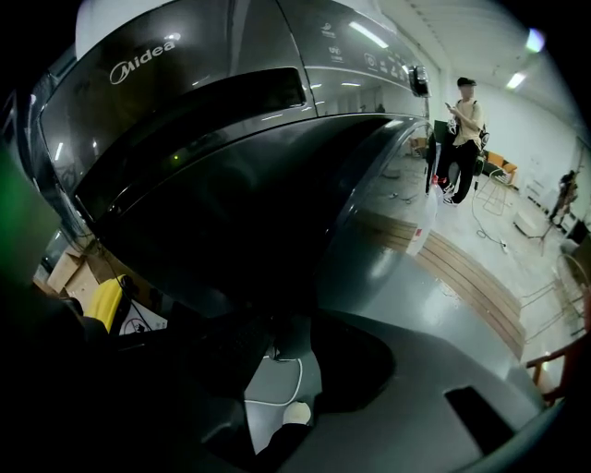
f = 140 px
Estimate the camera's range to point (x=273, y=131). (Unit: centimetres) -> Approx. 8.0 cm.
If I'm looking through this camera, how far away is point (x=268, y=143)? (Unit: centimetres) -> Approx. 8.3 cm.
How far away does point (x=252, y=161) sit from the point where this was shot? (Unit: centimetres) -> Approx. 8.6 cm.
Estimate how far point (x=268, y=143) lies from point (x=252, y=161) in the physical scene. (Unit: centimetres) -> Approx. 1.6 cm.
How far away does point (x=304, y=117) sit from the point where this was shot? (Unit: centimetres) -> Approx. 8.2 cm.
